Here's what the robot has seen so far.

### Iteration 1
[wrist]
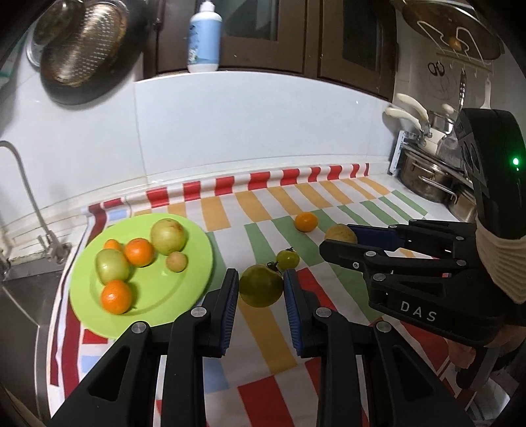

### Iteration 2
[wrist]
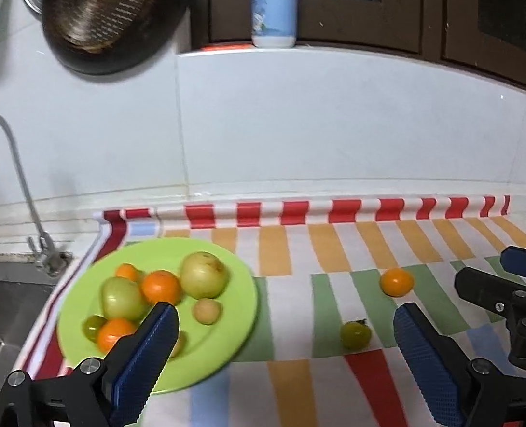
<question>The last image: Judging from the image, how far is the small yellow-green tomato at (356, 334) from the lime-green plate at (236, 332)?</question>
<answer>10.7 centimetres</answer>
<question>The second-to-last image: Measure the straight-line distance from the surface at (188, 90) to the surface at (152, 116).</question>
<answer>8.0 centimetres</answer>
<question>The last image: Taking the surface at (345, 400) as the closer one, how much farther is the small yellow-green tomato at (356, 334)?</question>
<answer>3.7 centimetres</answer>
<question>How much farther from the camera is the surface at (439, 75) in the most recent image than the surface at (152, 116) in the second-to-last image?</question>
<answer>6.3 centimetres</answer>
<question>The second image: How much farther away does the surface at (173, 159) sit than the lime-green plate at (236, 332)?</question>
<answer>15.6 centimetres</answer>
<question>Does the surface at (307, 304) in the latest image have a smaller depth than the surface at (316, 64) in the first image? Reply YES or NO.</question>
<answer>YES</answer>
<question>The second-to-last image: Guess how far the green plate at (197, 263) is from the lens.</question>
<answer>24.1 centimetres</answer>
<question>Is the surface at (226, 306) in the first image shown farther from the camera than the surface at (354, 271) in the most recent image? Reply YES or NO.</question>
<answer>NO</answer>
